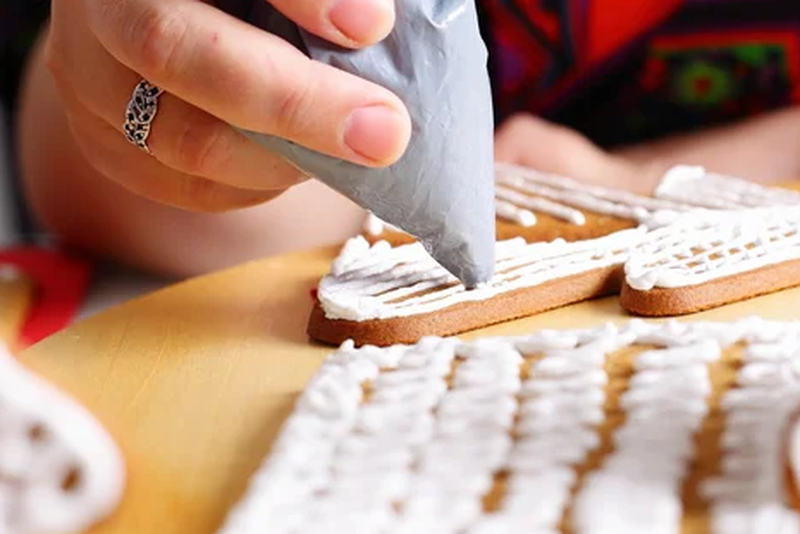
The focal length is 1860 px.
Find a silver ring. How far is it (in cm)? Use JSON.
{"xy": [141, 114], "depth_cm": 49.1}
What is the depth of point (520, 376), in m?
0.417
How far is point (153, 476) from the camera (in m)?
0.399
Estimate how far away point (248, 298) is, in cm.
50.7
